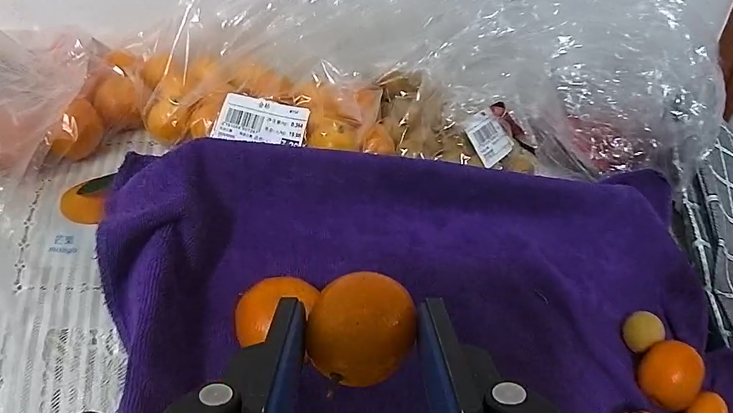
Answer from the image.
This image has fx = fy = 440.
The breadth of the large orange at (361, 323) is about 1.1 inches.
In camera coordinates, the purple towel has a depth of 10.2 inches.
